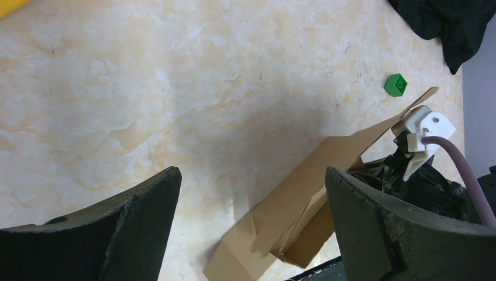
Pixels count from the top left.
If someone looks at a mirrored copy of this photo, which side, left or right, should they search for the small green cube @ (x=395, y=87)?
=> left
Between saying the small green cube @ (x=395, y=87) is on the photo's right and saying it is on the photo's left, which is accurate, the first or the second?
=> the first
